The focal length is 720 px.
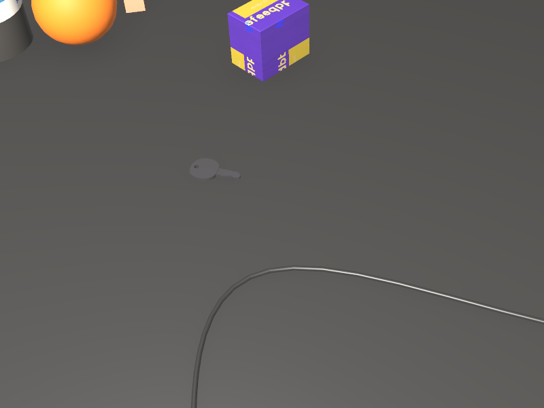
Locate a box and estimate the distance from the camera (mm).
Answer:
[268,35], 643 mm

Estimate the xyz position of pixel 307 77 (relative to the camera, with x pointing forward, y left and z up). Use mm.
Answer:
(675, -33, 118)

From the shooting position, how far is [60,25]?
68.1 cm

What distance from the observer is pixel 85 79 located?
0.686m

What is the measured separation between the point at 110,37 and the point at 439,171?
0.365 metres

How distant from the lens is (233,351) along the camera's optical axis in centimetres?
47.5

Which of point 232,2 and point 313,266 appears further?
point 232,2

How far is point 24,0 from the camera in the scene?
79.0 cm

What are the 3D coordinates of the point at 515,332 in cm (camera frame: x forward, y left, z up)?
(47.7, -16.1, -8.5)

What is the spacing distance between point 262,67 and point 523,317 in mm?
322

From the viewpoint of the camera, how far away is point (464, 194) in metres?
0.564

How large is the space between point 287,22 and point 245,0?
0.454ft

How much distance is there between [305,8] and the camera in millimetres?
660

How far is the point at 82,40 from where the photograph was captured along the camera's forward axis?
701 mm

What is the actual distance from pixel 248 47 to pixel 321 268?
0.245 meters

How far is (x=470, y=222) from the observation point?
0.544m

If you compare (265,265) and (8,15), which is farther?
(8,15)

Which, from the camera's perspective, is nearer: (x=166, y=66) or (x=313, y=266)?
(x=313, y=266)
